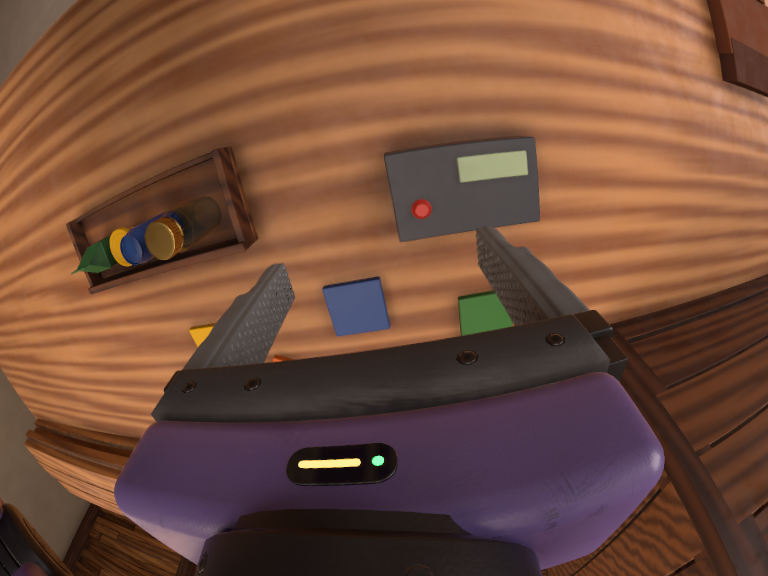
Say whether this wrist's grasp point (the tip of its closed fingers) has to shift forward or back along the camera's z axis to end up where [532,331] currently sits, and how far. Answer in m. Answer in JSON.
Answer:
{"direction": "back", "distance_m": 0.115}

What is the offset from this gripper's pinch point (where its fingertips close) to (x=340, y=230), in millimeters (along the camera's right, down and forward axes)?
(-54, -60, 227)

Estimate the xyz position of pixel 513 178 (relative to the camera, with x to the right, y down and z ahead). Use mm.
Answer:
(143, -121, 331)

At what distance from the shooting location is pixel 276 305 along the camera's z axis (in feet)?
0.542

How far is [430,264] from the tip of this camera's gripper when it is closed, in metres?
0.256

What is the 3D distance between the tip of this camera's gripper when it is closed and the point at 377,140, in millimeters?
238

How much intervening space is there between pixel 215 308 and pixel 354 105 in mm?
358

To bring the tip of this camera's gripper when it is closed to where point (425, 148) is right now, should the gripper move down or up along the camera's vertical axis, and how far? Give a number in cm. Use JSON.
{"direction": "up", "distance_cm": 13.2}

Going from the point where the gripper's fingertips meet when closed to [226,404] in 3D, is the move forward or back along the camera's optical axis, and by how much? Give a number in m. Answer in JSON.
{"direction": "back", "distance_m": 0.118}

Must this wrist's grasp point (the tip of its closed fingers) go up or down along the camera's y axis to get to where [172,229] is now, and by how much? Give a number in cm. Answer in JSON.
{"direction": "up", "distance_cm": 4.7}

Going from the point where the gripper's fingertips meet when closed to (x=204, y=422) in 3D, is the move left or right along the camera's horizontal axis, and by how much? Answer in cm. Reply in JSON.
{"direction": "left", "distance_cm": 4.0}

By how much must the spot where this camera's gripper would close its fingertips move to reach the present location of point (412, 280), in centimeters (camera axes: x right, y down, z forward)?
(4.0, 0.4, 25.8)

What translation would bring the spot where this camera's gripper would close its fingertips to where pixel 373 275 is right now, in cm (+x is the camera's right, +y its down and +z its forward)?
(-1.3, -0.3, 25.5)

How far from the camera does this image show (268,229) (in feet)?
1.348

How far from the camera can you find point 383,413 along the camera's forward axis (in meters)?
0.061

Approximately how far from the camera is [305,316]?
1.545 feet

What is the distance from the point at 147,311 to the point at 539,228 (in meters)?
0.642

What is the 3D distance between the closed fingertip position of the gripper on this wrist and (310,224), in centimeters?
25.1

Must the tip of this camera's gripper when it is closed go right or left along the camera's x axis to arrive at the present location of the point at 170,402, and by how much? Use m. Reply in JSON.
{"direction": "left", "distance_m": 0.054}

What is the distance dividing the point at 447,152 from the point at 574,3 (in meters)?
0.298
